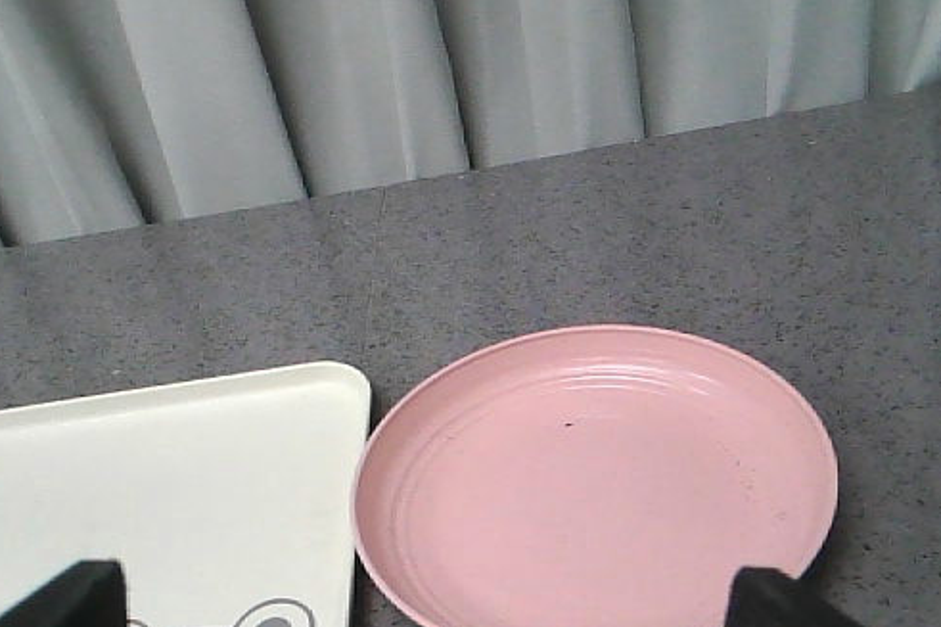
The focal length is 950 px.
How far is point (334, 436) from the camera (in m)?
0.484
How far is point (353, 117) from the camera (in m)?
0.711
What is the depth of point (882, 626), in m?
0.347
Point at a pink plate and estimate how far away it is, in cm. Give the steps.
Position in the image: (562, 503)
Edges: (355, 498), (834, 498)
Span in the image = 834 - 355 = 479 px
Physical span ≈ 19.3 cm
Distance from the camera = focal length × physical span / span in the image = 950 × 19.3 / 479 = 38.3 cm
